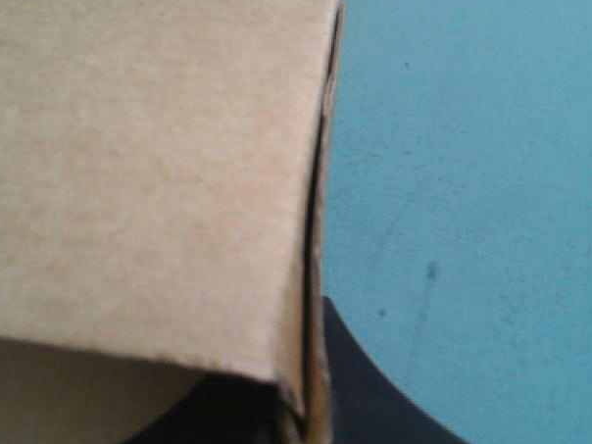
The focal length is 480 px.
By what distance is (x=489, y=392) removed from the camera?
0.828ft

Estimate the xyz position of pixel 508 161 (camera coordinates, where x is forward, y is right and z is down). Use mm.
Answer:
(306, 132, -38)

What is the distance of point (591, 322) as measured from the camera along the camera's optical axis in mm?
268

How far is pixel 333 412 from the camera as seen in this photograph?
0.075 m

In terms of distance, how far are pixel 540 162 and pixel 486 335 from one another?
0.118 metres

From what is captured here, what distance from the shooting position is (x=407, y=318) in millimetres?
265

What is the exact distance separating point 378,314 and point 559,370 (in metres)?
0.095

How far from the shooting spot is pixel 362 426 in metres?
0.069

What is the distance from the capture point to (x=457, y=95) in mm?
324

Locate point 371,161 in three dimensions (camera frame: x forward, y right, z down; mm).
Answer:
(303, 48, -38)

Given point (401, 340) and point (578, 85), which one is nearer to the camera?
point (401, 340)

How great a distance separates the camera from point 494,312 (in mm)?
268

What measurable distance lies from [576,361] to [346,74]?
21.6 centimetres

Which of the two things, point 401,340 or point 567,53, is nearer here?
point 401,340

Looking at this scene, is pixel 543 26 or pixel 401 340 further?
pixel 543 26

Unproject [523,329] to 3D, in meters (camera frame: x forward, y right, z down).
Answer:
(0.266, 0.122, 0.057)

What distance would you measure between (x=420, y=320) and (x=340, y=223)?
0.069m

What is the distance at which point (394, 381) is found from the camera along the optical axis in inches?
9.92

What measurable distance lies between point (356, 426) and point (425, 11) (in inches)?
13.55

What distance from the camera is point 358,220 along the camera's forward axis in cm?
28.7

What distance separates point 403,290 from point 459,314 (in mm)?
32
